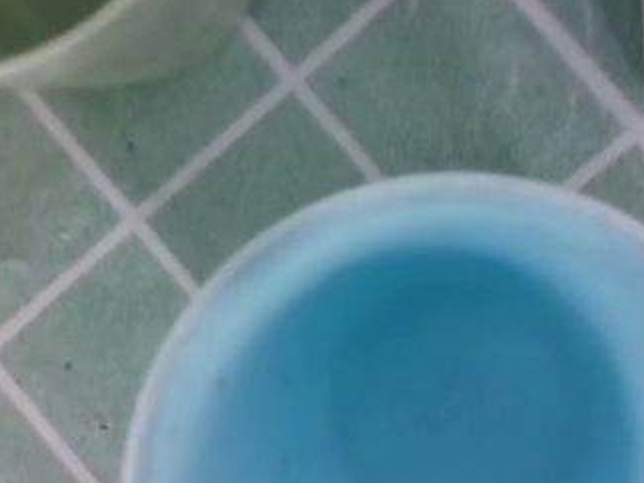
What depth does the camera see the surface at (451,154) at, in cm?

Close to 22.7 cm.

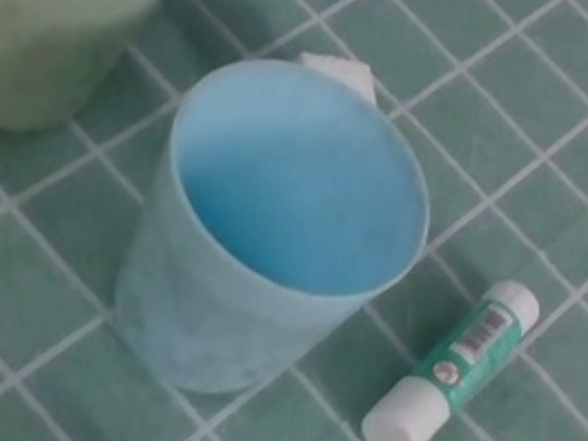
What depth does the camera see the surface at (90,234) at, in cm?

Close to 43.5 cm.

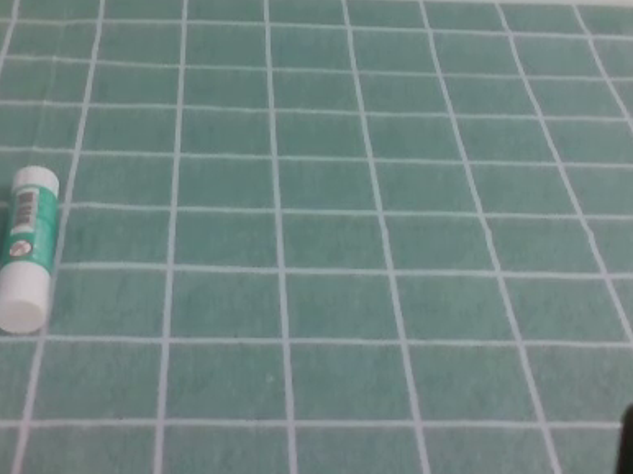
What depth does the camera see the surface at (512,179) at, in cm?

Close to 49.4 cm.

